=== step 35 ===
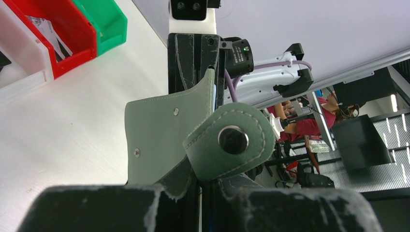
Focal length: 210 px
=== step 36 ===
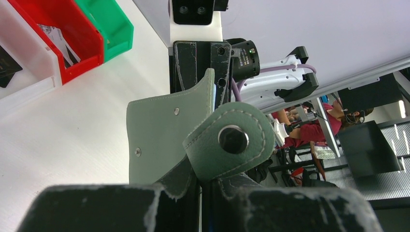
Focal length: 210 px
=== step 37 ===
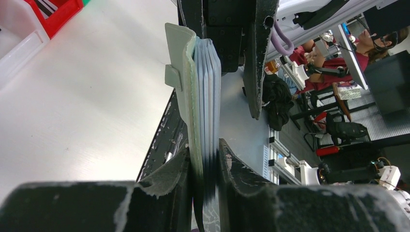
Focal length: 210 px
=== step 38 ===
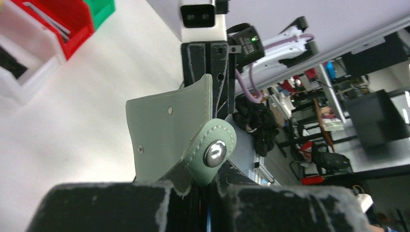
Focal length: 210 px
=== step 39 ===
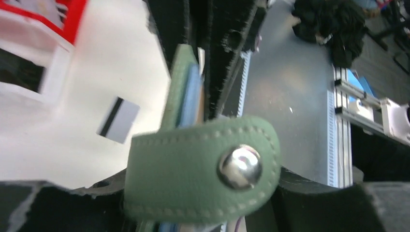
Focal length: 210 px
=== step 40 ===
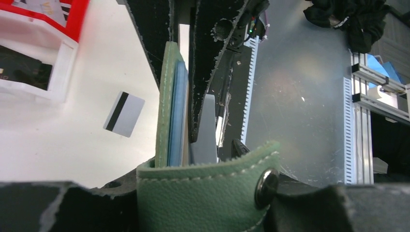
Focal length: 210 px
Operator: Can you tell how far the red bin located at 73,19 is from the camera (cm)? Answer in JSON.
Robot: {"value_cm": 38.8}
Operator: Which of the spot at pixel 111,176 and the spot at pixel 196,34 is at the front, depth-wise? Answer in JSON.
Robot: {"value": "spot at pixel 196,34"}
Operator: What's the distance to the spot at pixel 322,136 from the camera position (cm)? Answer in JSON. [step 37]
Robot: {"value_cm": 431.8}
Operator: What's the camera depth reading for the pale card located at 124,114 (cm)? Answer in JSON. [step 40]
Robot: {"value_cm": 42.4}
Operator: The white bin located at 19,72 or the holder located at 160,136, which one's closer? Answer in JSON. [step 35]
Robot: {"value": "holder"}
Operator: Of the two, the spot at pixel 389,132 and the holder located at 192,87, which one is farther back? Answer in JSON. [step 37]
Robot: {"value": "spot at pixel 389,132"}
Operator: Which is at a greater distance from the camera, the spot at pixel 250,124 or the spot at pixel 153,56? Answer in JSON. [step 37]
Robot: {"value": "spot at pixel 250,124"}
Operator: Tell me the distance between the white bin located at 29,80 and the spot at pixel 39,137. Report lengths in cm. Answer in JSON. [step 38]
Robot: {"value_cm": 10.1}
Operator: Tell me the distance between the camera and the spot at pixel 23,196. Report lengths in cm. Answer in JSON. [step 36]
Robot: {"value_cm": 32.8}
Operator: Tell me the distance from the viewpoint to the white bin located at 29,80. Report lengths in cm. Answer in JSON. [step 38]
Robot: {"value_cm": 35.1}
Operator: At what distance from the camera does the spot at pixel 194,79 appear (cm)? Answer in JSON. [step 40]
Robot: {"value_cm": 10.5}
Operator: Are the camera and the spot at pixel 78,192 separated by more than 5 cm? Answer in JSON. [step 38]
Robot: {"value": false}
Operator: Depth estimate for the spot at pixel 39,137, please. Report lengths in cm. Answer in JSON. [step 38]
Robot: {"value_cm": 37.1}
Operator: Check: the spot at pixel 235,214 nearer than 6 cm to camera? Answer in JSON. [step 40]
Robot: {"value": true}
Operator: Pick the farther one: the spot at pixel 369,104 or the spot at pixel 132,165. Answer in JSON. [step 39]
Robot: {"value": "spot at pixel 369,104"}
